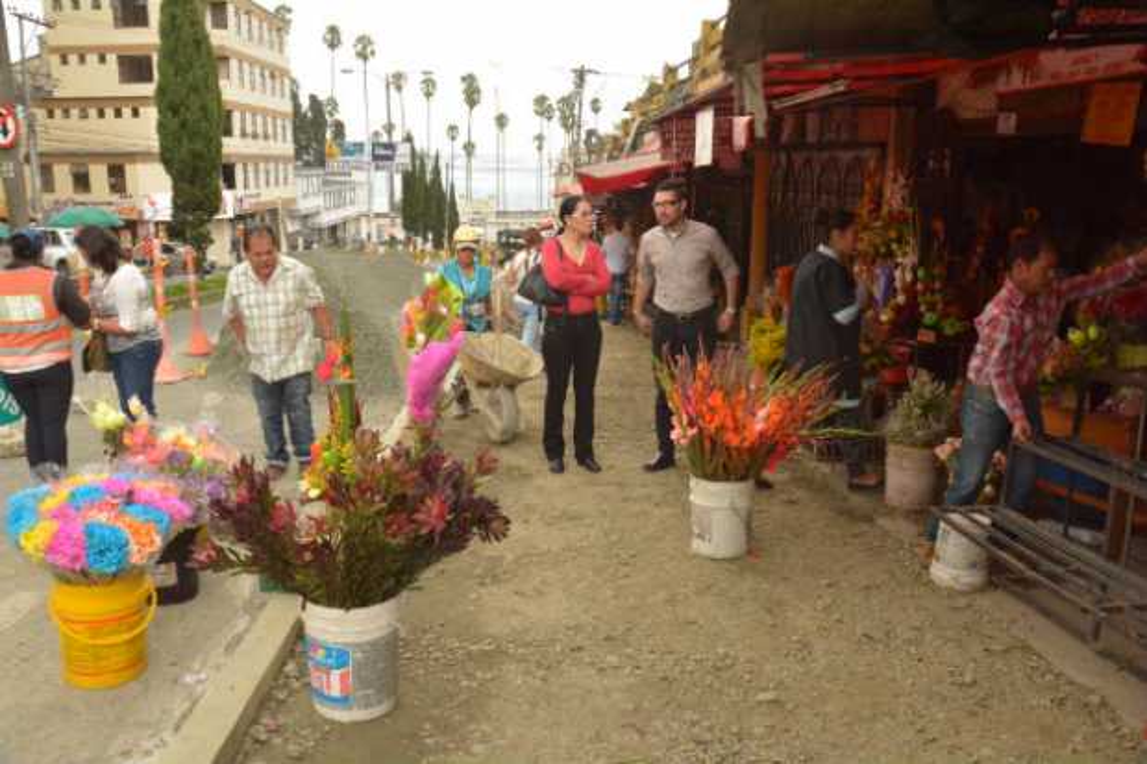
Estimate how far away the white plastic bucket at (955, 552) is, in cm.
452.7
